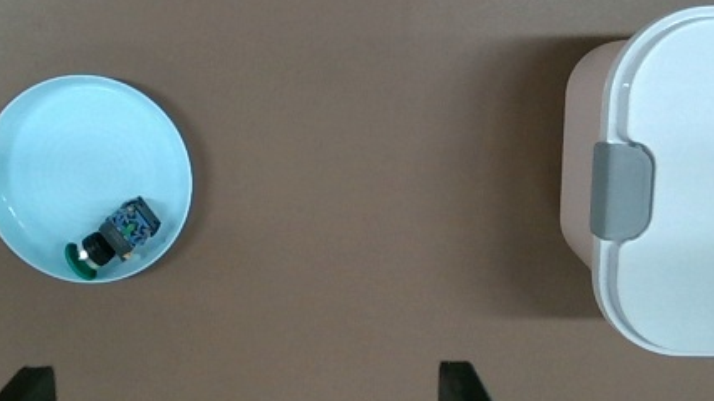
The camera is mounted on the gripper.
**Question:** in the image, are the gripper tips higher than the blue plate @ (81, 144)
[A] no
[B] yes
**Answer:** A

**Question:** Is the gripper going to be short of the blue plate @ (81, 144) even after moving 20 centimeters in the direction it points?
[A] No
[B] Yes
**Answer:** B

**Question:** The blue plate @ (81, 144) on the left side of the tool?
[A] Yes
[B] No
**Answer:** A

